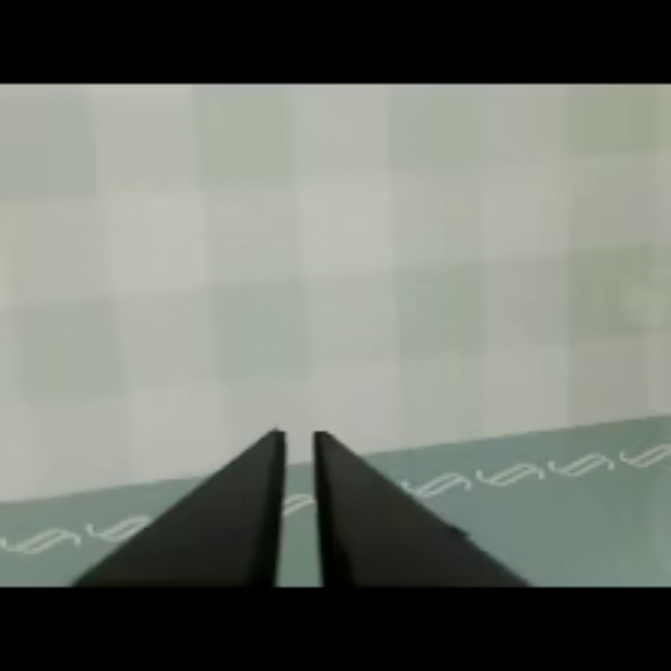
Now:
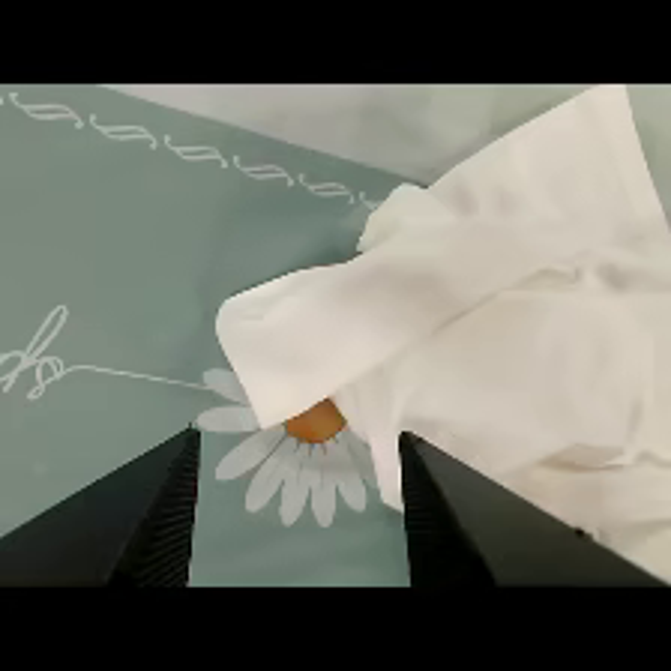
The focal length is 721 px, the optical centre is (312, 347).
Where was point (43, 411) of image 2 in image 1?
out of view
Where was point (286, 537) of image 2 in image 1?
out of view
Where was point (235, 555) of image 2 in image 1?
out of view
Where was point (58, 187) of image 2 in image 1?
out of view
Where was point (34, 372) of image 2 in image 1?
out of view
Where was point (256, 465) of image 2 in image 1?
out of view
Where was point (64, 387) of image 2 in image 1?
out of view
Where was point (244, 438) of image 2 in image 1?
out of view
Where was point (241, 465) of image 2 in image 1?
out of view
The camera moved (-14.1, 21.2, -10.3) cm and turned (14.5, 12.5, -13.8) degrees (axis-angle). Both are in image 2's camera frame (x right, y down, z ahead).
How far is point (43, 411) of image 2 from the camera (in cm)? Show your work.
Match in image 1: out of view, so can't triangulate
Depth by eye ≈ 32.5 cm
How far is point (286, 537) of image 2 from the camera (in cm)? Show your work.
Match in image 1: out of view, so can't triangulate
Depth by eye ≈ 36.5 cm
